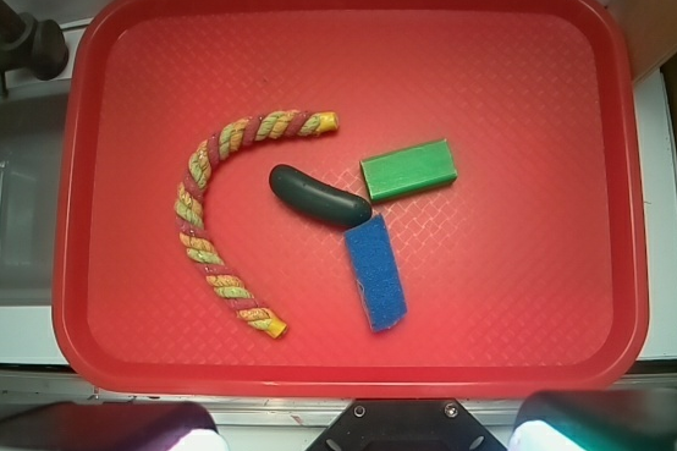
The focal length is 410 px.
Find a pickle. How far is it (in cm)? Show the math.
Location: (317, 194)
Edges: (269, 179), (367, 221)
Size in pixels = √((367 - 269)² + (221 - 179)²) = 107 px
Actual size ≈ 7.0 cm
Depth = focal length × actual size / size in pixels = 410 × 7.0 / 107 = 26.8 cm
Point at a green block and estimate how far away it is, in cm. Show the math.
Location: (407, 169)
Edges: (366, 182), (452, 159)
Size in pixels = √((452 - 366)² + (182 - 159)²) = 89 px
Actual size ≈ 6.0 cm
Depth = focal length × actual size / size in pixels = 410 × 6.0 / 89 = 27.6 cm
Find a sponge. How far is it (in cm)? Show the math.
Location: (376, 271)
Edges: (362, 223), (392, 327)
Size in pixels = √((392 - 362)² + (327 - 223)²) = 108 px
Actual size ≈ 6.9 cm
Depth = focal length × actual size / size in pixels = 410 × 6.9 / 108 = 26.2 cm
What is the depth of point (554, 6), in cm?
28.3
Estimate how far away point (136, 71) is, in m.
0.294
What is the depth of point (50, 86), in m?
0.298
